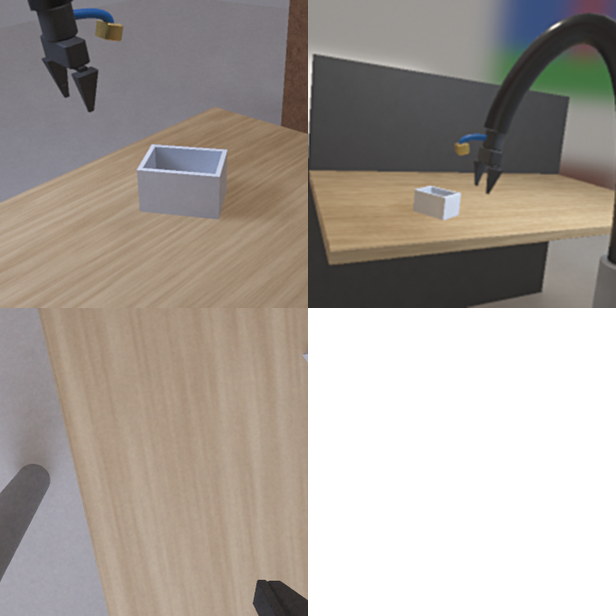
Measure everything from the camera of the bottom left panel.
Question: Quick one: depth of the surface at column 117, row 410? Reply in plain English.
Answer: The picture puts the surface at column 117, row 410 at a depth of 19.3 centimeters.

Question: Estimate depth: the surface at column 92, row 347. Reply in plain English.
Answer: The surface at column 92, row 347 sits 18.3 centimeters from the camera.

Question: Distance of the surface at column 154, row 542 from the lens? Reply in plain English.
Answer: The surface at column 154, row 542 is at a depth of 21.5 centimeters.

